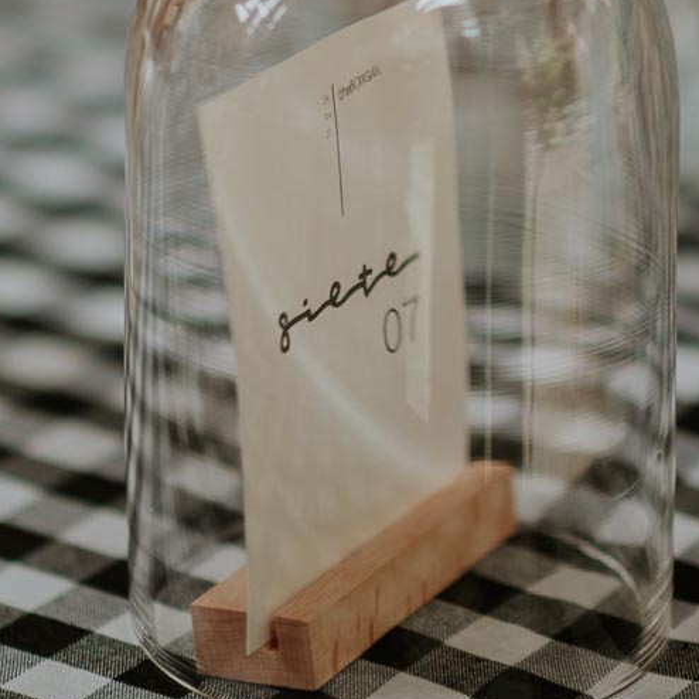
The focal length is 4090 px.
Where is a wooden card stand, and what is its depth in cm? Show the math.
Pixel: (357, 589)
Edges: (205, 671), (512, 500)
Apparent size = sqrt((512 - 205)**2 + (671 - 500)**2) = 351 px
Real size ~ 7.2 cm
Distance = focal length * real size / apparent size = 4090 * 7.2 / 351 = 83.9 cm
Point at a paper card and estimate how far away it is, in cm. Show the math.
Pixel: (340, 293)
Edges: (251, 651), (355, 24)
Apparent size = sqrt((355 - 251)**2 + (651 - 24)**2) = 636 px
Real size ~ 12.9 cm
Distance = focal length * real size / apparent size = 4090 * 12.9 / 636 = 83.0 cm
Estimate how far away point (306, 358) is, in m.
0.83
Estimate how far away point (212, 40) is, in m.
0.83
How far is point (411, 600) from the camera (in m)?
0.85
